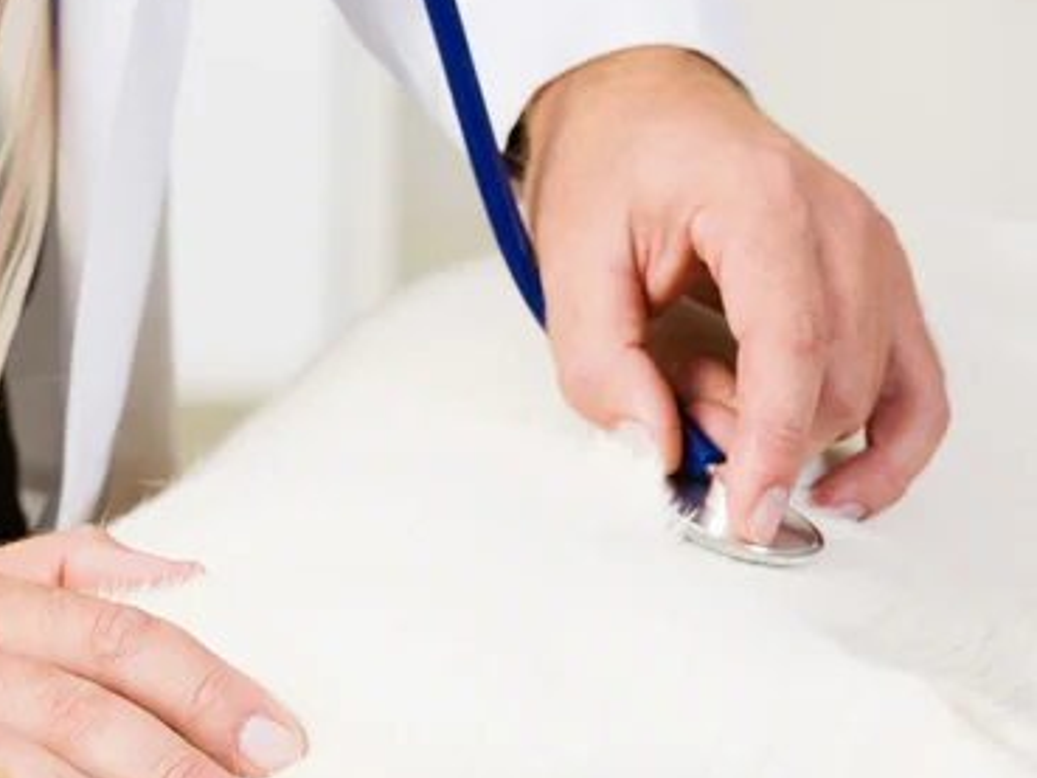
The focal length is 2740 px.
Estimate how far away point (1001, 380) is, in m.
0.918
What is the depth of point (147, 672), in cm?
67.7
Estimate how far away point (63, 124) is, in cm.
93.6
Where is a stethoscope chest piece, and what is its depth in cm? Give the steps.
Location: (723, 537)
Endpoints: (675, 504), (819, 554)
Span in pixels = √((819 - 675)² + (554 - 504)²) = 152 px
True span ≈ 4.2 cm
Depth = focal length × true span / span in pixels = 2740 × 4.2 / 152 = 75.7 cm
